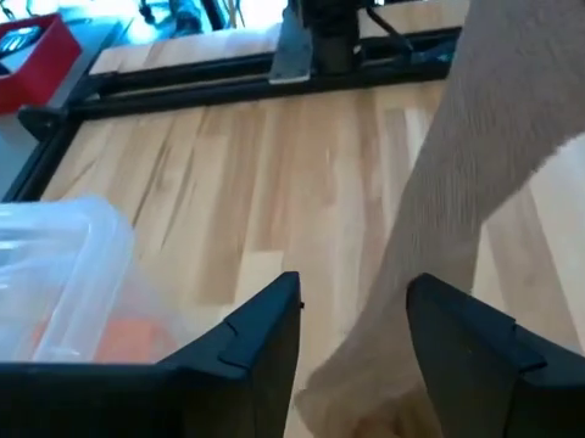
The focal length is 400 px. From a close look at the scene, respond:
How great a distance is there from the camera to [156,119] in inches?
20.84

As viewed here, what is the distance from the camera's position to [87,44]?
2.316 metres

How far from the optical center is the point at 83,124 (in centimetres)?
55.9

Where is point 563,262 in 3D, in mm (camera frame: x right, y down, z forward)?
(220, 35, 309)

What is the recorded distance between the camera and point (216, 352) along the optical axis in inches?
2.48

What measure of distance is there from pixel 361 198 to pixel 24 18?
263.8 centimetres

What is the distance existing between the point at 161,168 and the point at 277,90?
170 mm

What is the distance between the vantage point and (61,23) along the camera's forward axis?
2.188 m

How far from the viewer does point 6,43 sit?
2132 millimetres

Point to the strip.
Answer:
(462, 183)

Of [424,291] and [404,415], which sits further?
[404,415]

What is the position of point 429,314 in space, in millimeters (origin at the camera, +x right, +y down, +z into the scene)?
(30, 21, 84)

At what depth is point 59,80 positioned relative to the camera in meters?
2.113

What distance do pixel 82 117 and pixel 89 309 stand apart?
448 millimetres

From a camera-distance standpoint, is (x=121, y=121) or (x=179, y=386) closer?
(x=179, y=386)

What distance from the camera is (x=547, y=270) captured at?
1.012ft

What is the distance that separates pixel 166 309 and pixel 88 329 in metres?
0.169

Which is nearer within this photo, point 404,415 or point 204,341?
point 204,341
